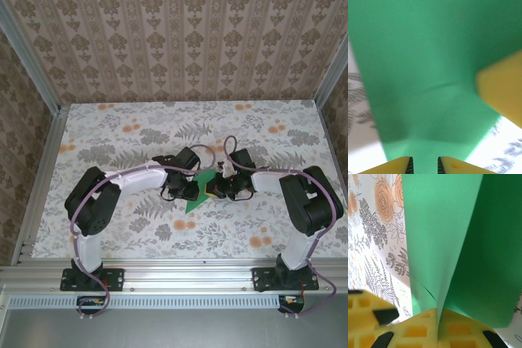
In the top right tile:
* **the paper located at (430, 77) relative to gripper:** 0.3 centimeters right, 3.4 centimeters up, 3.4 centimeters forward.
